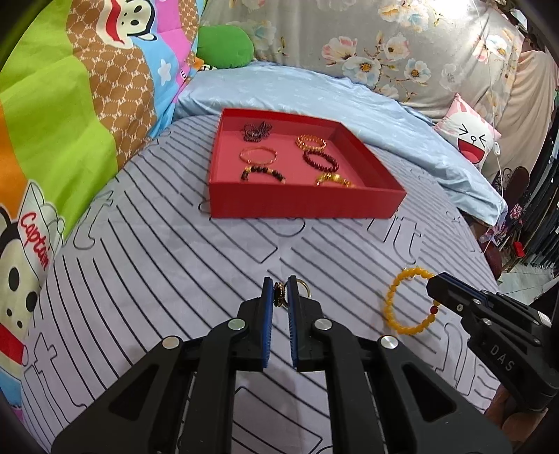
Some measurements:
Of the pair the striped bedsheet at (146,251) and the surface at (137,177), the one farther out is the surface at (137,177).
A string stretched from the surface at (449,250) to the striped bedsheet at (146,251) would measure 0.408 m.
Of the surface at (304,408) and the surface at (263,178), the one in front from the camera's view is the surface at (304,408).
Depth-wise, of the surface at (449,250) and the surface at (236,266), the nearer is the surface at (236,266).
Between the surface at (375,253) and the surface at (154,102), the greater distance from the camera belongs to the surface at (154,102).
